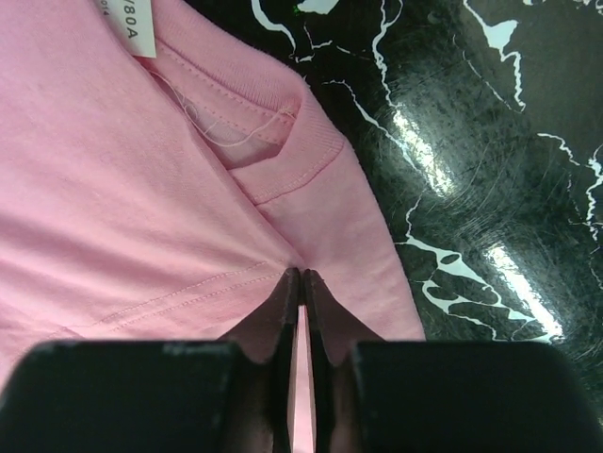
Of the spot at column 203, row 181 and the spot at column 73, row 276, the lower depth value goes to the spot at column 203, row 181.
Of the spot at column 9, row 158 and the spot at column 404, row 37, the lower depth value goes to the spot at column 404, row 37.
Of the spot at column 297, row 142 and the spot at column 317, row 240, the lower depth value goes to the spot at column 297, row 142.
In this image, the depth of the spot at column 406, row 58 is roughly 0.11m.
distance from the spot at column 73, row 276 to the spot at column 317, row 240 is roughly 0.11m
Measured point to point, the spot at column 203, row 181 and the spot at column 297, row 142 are 0.04m apart.
